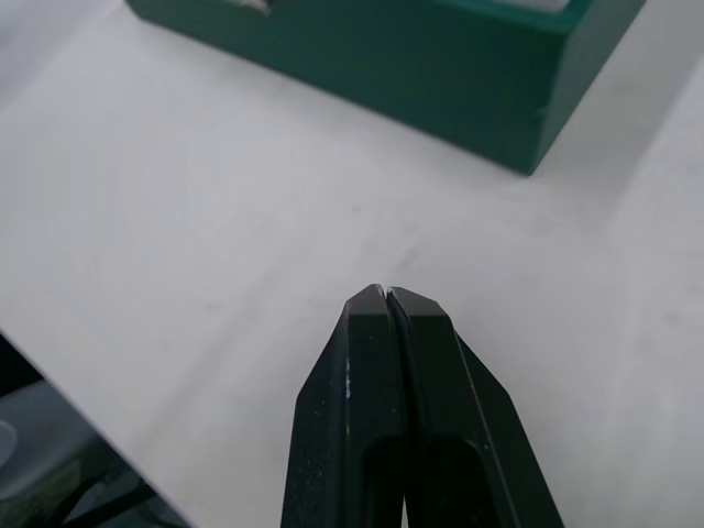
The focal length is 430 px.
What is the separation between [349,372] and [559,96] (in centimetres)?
10.0

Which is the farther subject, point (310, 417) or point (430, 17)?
point (430, 17)

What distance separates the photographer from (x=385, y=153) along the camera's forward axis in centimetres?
15.6

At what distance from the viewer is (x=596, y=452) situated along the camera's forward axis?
105mm

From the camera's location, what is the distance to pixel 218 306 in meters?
0.15

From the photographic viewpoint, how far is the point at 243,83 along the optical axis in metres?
0.19

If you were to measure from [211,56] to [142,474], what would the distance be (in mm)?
176

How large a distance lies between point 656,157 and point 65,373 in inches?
8.23

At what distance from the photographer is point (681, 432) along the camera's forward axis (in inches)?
4.07

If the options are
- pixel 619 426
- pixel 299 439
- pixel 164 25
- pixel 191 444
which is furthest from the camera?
pixel 164 25

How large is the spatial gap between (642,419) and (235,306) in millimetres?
120

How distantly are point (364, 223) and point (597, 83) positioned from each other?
0.312 ft

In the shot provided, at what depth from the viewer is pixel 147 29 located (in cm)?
22.3

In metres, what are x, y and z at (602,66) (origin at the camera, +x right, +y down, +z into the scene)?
(0.086, -0.067, 0.147)

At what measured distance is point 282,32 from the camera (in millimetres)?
157

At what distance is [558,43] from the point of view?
0.320ft

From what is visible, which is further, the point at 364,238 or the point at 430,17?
the point at 364,238

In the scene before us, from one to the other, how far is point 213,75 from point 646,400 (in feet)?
0.66

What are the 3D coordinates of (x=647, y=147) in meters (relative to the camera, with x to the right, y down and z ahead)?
(0.094, -0.036, 0.136)

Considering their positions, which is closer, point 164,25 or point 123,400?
point 123,400

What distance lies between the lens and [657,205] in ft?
0.42

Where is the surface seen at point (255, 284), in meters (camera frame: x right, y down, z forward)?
(-0.033, 0.008, 0.147)

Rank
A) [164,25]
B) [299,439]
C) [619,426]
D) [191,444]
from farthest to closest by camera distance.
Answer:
1. [164,25]
2. [191,444]
3. [619,426]
4. [299,439]
